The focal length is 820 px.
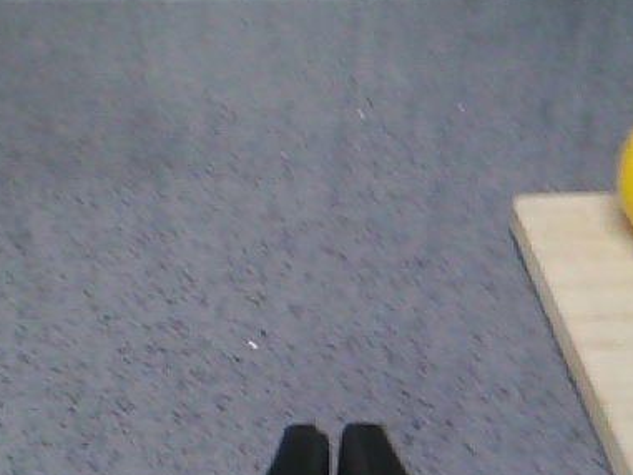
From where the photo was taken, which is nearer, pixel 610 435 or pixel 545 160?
pixel 610 435

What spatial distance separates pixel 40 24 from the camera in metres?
0.692

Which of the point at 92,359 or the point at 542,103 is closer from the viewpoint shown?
the point at 92,359

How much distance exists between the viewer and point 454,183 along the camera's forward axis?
0.509 m

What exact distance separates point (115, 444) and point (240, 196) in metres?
0.190

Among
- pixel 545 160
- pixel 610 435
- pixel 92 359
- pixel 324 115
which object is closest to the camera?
pixel 610 435

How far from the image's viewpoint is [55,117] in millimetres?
575

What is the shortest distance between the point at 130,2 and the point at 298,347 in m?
0.450

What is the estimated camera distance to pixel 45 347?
15.59 inches

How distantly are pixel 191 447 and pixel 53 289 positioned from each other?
0.133m

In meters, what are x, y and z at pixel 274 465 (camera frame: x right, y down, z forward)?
(-0.005, 0.027, 0.096)

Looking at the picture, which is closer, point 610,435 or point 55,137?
point 610,435

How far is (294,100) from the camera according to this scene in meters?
0.597

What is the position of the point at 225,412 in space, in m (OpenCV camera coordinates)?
(-0.041, 0.078, 0.364)

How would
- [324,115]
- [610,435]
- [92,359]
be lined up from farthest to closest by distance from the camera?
1. [324,115]
2. [92,359]
3. [610,435]

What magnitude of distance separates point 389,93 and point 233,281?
0.234 m

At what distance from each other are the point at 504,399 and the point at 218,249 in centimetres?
17.8

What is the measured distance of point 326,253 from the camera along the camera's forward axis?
45.4cm

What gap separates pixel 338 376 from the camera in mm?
380

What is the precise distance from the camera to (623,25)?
27.35 inches

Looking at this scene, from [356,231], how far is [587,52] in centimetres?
30.5

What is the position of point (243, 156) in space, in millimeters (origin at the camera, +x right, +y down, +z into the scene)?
(-48, -53, 536)

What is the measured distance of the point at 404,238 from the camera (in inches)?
18.30
